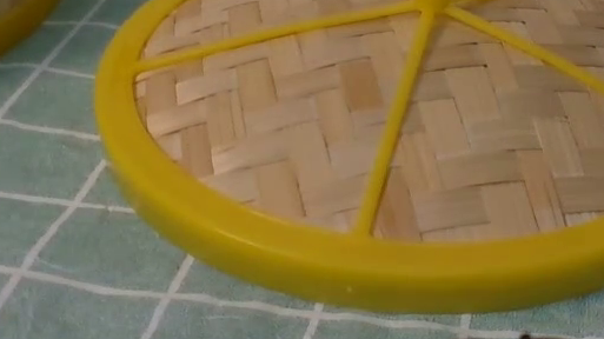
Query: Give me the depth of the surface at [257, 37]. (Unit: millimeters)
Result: about 434 mm
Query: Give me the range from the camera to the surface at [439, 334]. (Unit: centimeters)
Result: about 33.5 cm
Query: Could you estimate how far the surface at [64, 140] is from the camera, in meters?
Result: about 0.429 m
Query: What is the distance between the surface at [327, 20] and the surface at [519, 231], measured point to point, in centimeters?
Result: about 13.4 cm
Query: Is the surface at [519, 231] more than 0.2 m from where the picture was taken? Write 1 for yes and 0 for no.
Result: 1
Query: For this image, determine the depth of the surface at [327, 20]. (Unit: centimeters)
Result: about 43.4 cm
